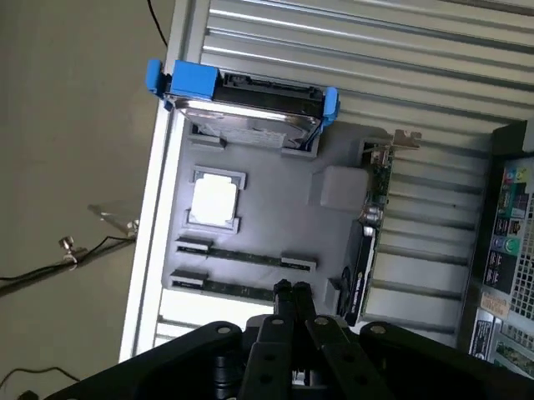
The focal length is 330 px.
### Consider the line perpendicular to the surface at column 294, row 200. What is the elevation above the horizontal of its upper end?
89°.

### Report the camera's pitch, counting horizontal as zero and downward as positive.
89°.

